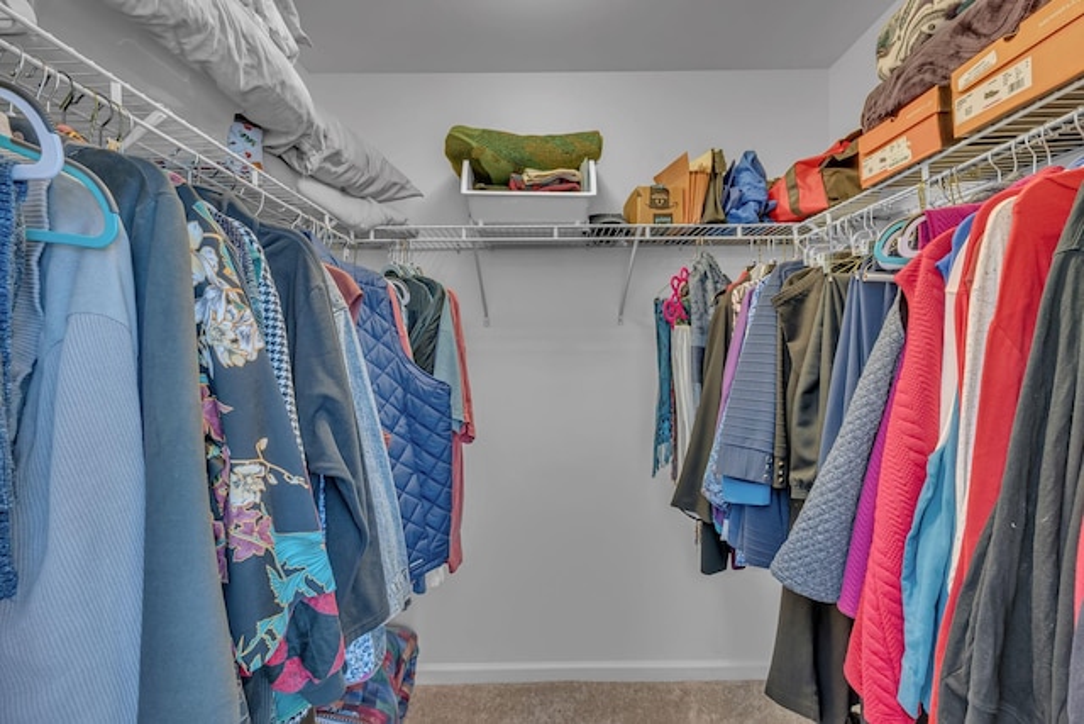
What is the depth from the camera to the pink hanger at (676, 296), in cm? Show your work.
Opposite edges: (681, 267), (679, 324)
Physical size across the line of sight ≈ 19.9 cm
Size in pixels = √((681 − 679)² + (324 − 267)²) = 57 px
Focal length ≈ 540 px
Distance = focal length × physical size / size in pixels = 540 × 19.9 / 57 = 188.5 cm
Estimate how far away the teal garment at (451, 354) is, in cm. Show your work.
Opposite edges: (446, 294), (458, 432)
Physical size across the line of sight ≈ 40.0 cm
Size in pixels = √((458 − 446)² + (432 − 294)²) = 139 px
Distance = focal length × physical size / size in pixels = 540 × 40.0 / 139 = 155.4 cm
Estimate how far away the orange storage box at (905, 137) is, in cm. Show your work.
Opposite edges: (858, 170), (950, 109)
Physical size across the line of sight ≈ 23.9 cm
Size in pixels = √((950 − 858)² + (170 − 109)²) = 110 px
Distance = focal length × physical size / size in pixels = 540 × 23.9 / 110 = 117.3 cm
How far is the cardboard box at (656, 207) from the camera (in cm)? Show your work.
Opposite edges: (623, 205), (683, 205)
Physical size across the line of sight ≈ 20.3 cm
Size in pixels = 683 − 623 = 60 px
Distance = focal length × physical size / size in pixels = 540 × 20.3 / 60 = 182.7 cm
